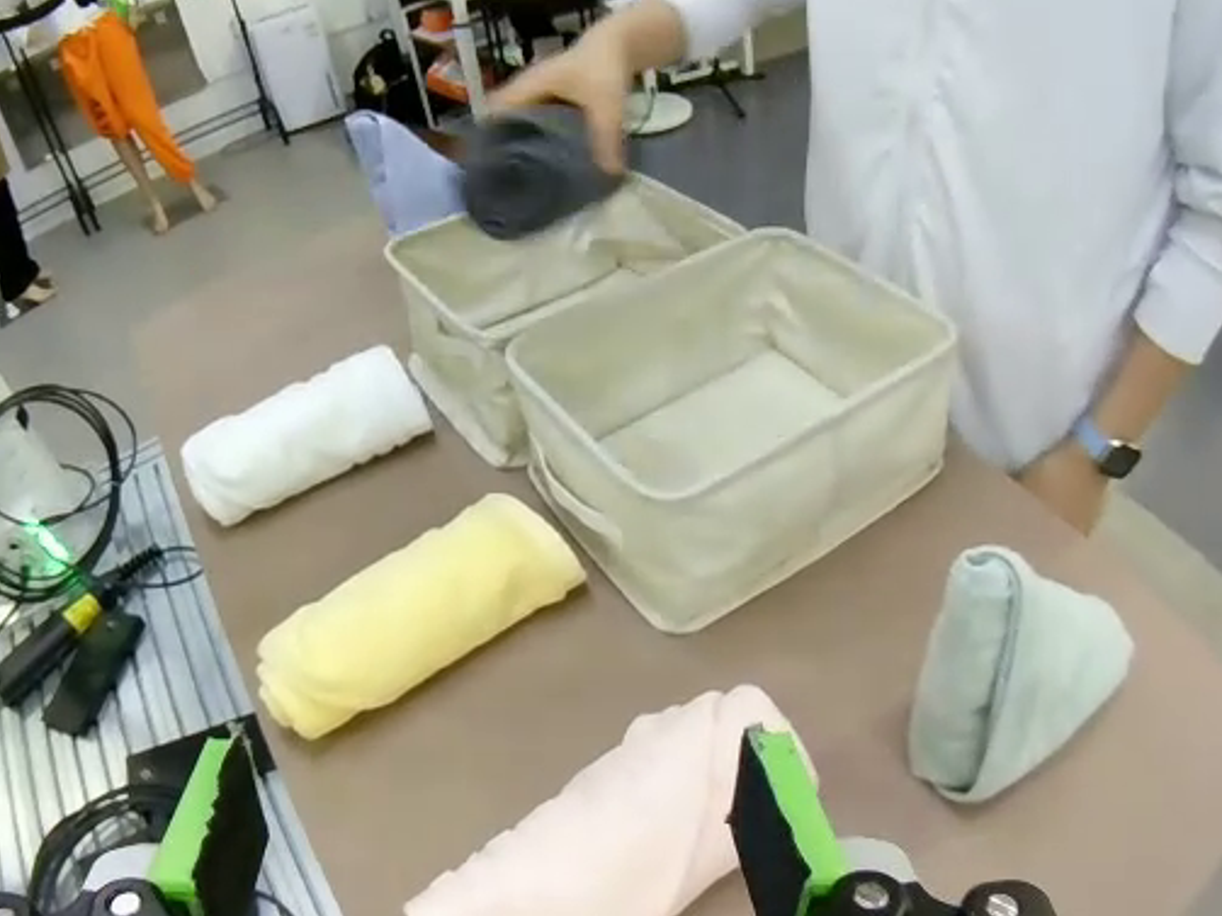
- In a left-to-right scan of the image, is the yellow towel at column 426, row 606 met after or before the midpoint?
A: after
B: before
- B
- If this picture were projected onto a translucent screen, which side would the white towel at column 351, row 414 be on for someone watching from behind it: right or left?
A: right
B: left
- A
